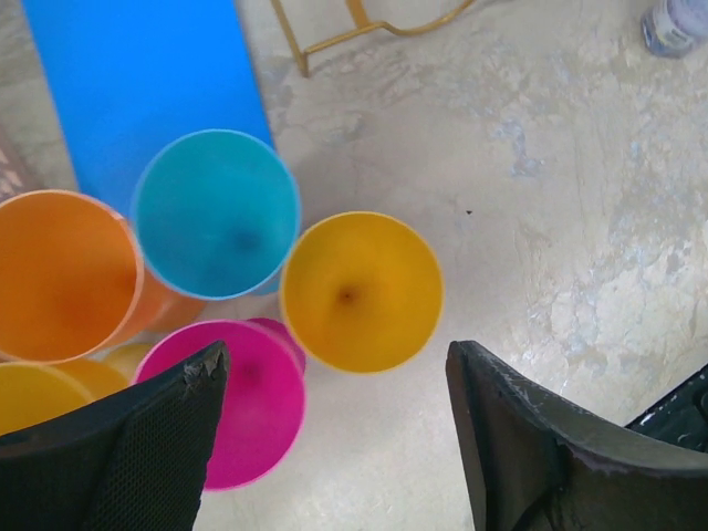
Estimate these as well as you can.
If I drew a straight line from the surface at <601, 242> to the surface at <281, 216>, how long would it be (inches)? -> Approx. 11.7 inches.
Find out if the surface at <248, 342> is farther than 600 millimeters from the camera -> No.
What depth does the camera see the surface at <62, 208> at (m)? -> Approx. 0.242 meters.
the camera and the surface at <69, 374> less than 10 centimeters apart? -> No.
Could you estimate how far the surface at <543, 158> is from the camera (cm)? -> Approx. 42.8 centimeters.
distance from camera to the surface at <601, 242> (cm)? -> Approx. 42.6 centimeters.
